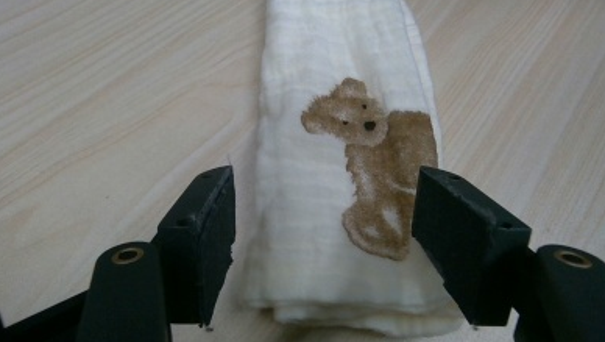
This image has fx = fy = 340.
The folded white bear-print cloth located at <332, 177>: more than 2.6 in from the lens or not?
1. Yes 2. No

1. Yes

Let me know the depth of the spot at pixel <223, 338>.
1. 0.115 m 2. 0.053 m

1. 0.115 m

